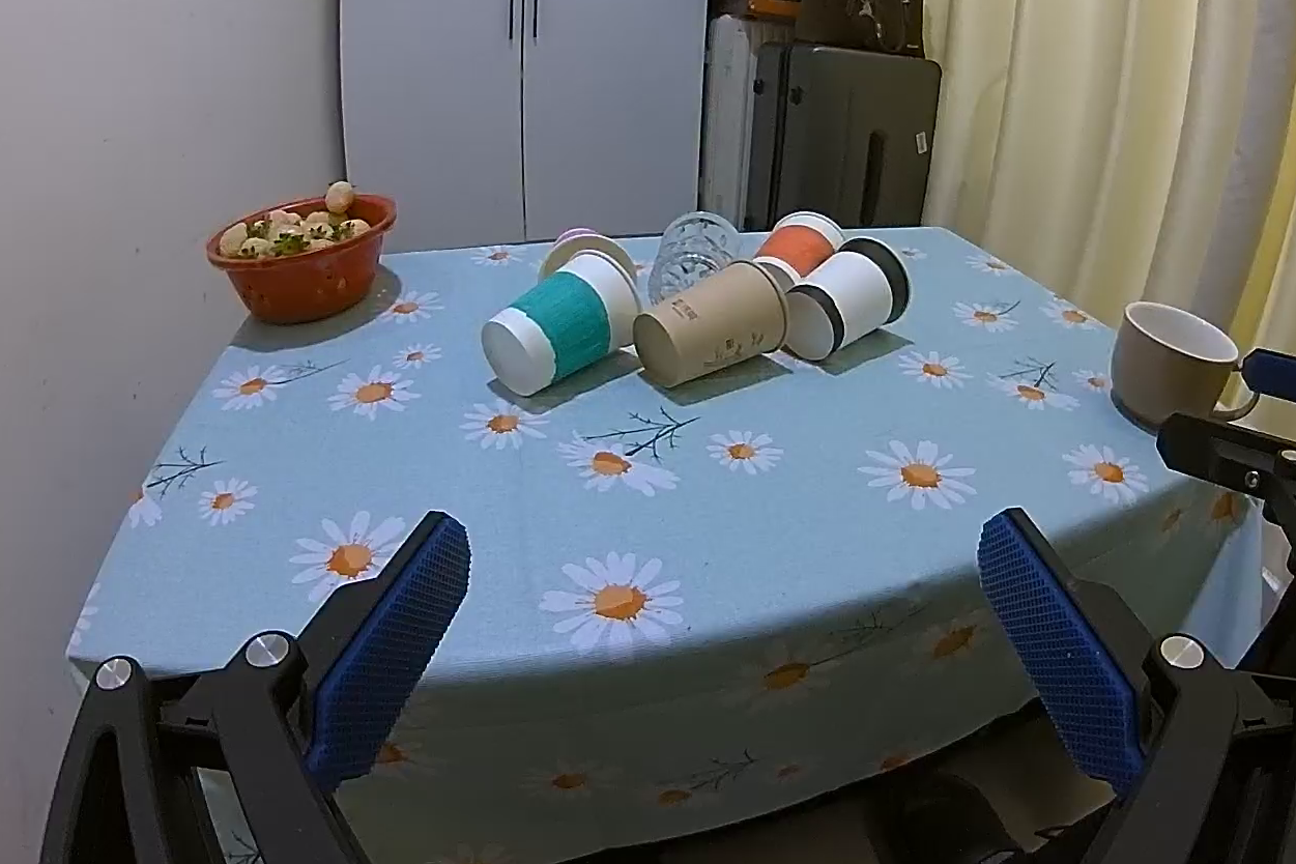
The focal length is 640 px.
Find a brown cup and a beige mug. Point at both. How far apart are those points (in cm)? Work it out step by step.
Brown cup: at (727, 317), depth ≈ 40.8 cm
Beige mug: at (1171, 360), depth ≈ 36.5 cm
Difference in the image plane ≈ 30.7 cm
Depth difference = 40.8 − 36.5 = 4.3 cm
Distance = √(difference in the image plane² + depth difference²) = √(30.7² + 4.3²) = 31.0 cm
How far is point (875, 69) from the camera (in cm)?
129.7
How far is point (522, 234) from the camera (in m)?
1.740
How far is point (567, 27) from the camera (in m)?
1.512
